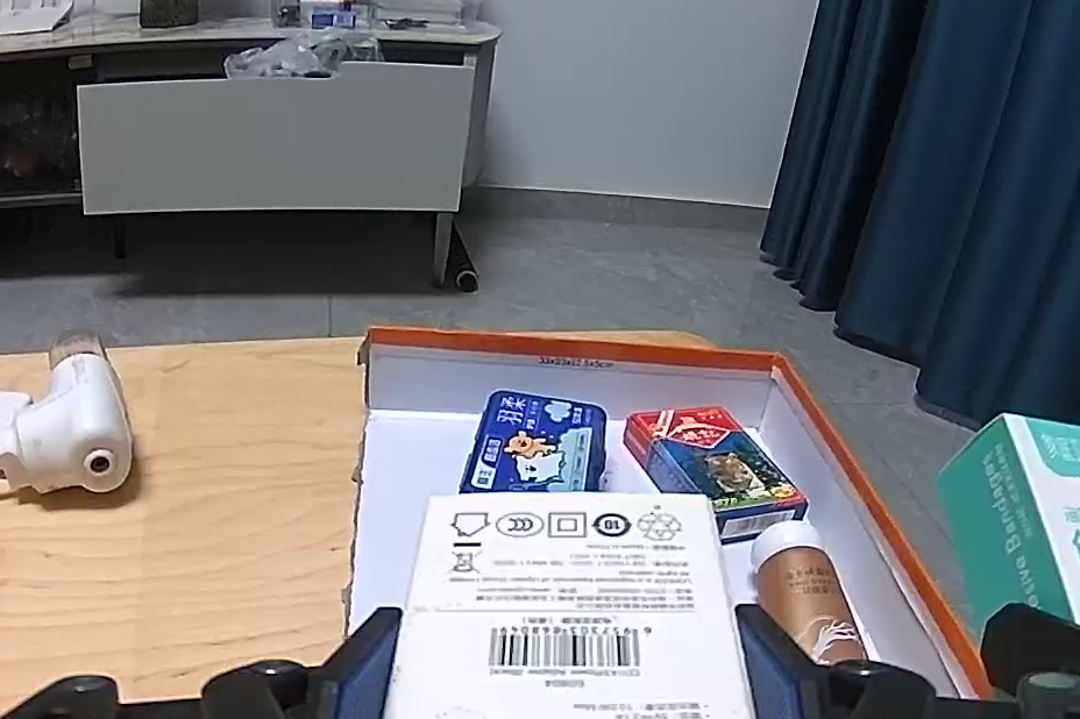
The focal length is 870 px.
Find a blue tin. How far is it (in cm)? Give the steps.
Location: (545, 443)
Edge pixels: (474, 441), (605, 441)
Apparent size = 605 - 474 = 131 px
Physical size: about 6.0 cm
Distance from the camera = focal length * physical size / apparent size = 870 * 6.0 / 131 = 39.8 cm
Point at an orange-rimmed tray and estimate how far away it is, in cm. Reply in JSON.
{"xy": [814, 476], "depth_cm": 42.4}
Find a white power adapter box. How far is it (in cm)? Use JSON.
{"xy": [574, 624], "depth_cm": 14.2}
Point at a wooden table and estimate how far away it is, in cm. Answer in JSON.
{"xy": [201, 566], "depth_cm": 34.0}
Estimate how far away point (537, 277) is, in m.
1.62
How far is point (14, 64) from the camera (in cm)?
111.0
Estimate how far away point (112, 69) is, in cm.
114.6
